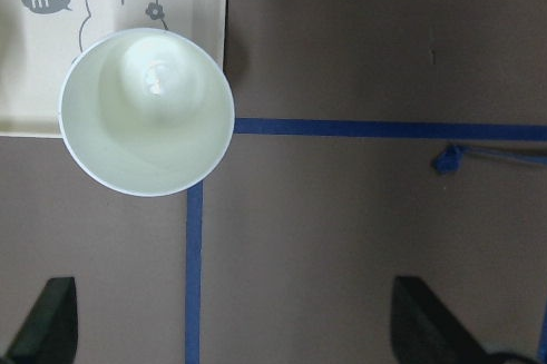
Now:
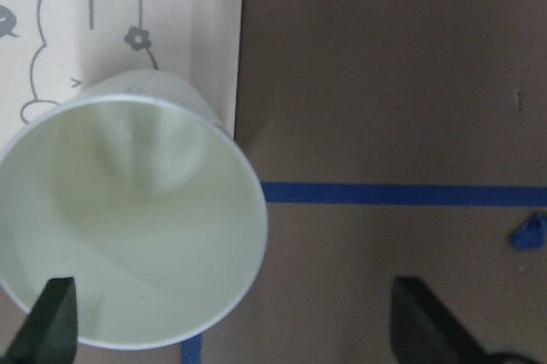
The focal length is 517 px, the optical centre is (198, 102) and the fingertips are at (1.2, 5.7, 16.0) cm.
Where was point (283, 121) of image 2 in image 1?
[258, 72]
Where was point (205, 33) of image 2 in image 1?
[202, 6]
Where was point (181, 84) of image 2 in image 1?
[185, 39]
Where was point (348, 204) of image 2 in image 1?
[309, 135]
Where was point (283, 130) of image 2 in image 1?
[259, 78]
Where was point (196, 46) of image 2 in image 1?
[196, 16]
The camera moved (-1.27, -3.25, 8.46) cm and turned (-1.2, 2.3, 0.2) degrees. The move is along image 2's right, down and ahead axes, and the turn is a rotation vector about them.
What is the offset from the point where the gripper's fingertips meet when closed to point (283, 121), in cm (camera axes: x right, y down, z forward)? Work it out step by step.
Match in image 1: (258, 72)
Lens distortion: small
Corrected for the turn = (258, 72) rotated by (1.2, -2.3, -0.2) degrees = (237, 61)
Disparity in y = 61 - 121 = -60 px
Pixels from centre = 61 - 102 = -41 px
Depth = (focal length * move down - pixels from centre * move ahead) / disparity = (517 * (-3.25) - (-41) * 8.46) / (-60) = (-1680.25 - (-346.86)) / (-60) = -1333.39 / (-60) = 22.2 cm
Right of the camera = (x - centre x) * depth / focal length = (283 - 198) * 22.2 / 517 = 3.6 cm
Down from the camera = (y - centre y) * depth / focal length = (121 - 102) * 22.2 / 517 = 0.8 cm
From the fingertips = (right, down, depth) - fingertips = (3.6, 0.8, 22.2) - (1.2, 5.7, 16.0) = (2.4, -4.9, 6.2) cm
Between the fingers? no
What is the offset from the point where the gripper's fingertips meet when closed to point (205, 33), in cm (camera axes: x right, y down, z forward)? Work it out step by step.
Match in image 1: (202, 6)
Lens distortion: small
Corrected for the turn = (202, 6) rotated by (1.2, -2.3, -0.2) degrees = (181, -5)
Disparity in y = -5 - 33 = -38 px
Pixels from centre = -5 - 102 = -107 px
Depth = (focal length * move down - pixels from centre * move ahead) / disparity = (517 * (-3.25) - (-107) * 8.46) / (-38) = (-1680.25 - (-905.22)) / (-38) = -775.03 / (-38) = 20.4 cm
Right of the camera = (x - centre x) * depth / focal length = (205 - 198) * 20.4 / 517 = 0.3 cm
Down from the camera = (y - centre y) * depth / focal length = (33 - 102) * 20.4 / 517 = -2.7 cm
From the fingertips = (right, down, depth) - fingertips = (0.3, -2.7, 20.4) - (1.2, 5.7, 16.0) = (-0.9, -8.4, 4.4) cm
Between the fingers? no
